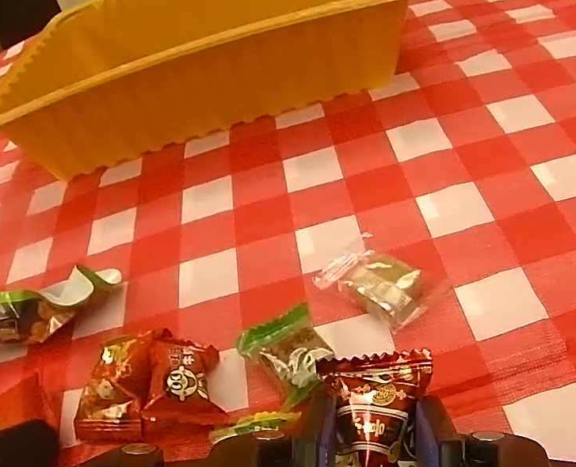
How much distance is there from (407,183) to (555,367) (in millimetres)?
118

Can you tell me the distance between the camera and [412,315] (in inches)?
8.28

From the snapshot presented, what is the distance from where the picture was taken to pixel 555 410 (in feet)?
0.55

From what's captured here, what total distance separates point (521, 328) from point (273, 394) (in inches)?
3.59

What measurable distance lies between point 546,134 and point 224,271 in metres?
0.17

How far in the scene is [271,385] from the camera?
0.686 feet

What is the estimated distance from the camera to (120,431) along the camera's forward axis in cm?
20.4

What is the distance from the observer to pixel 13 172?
0.40 m

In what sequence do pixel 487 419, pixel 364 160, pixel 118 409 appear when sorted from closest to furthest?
pixel 487 419 < pixel 118 409 < pixel 364 160

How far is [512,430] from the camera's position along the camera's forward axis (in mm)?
168

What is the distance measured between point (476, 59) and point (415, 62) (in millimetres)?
37

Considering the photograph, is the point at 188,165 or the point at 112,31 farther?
the point at 112,31

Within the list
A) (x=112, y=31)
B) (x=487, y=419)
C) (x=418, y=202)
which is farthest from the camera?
(x=112, y=31)

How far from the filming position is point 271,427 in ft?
0.64

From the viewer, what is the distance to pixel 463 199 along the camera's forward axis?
0.25 m

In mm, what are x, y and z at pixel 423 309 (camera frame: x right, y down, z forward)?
(49, 28, 212)

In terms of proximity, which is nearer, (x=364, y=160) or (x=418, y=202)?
(x=418, y=202)

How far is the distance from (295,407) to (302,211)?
108mm

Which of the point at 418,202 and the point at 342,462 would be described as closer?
the point at 342,462

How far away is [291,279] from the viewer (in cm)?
24.6

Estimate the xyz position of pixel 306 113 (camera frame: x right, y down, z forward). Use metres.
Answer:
(0.010, -0.068, 0.334)

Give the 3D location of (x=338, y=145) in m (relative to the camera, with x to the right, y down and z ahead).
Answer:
(0.026, -0.046, 0.305)

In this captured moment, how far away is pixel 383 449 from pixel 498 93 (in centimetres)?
23.5
